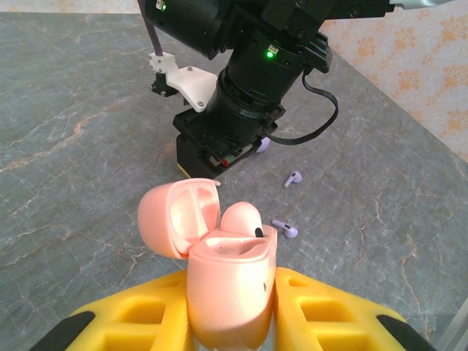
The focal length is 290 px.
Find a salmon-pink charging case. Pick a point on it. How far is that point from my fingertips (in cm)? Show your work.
Where the fingertips would meet: at (234, 282), depth ≈ 9.4 cm
Salmon-pink charging case: at (187, 201), depth ≈ 8.4 cm
Forward = object depth - fingertip depth = 8.4 - 9.4 = -1.0 cm
Right of the fingertips ≈ -1.4 cm
Down from the fingertips ≈ -2.7 cm
Total distance = √(forward² + right² + down²) = √((-1.0)² + (-1.4)² + (-2.7)²) = 3.2 cm
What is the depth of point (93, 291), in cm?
25.1
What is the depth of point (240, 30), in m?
0.217
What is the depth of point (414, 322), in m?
0.324
